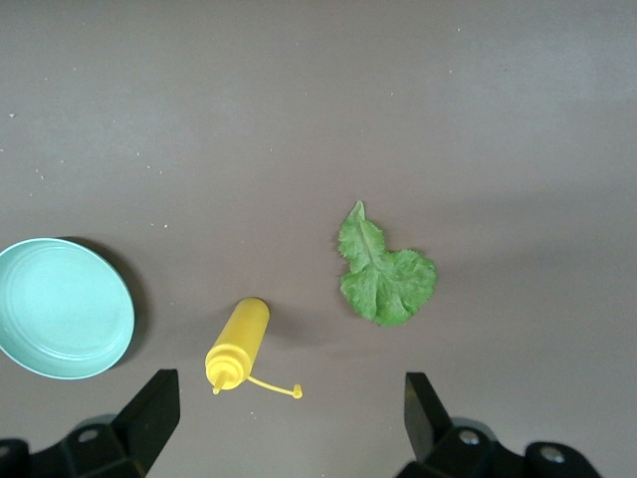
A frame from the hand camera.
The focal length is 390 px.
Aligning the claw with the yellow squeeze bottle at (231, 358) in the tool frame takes 7.6 centimeters left and 8.1 centimeters down.
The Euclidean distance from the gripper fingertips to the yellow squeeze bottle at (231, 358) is 23.6 centimeters.
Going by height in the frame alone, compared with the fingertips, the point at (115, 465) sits lower.
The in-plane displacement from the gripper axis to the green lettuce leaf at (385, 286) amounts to 9.9 centimeters right and 3.9 centimeters down.
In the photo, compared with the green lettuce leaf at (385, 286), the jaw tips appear lower.
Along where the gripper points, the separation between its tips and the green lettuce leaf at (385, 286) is 33.8 centimeters.
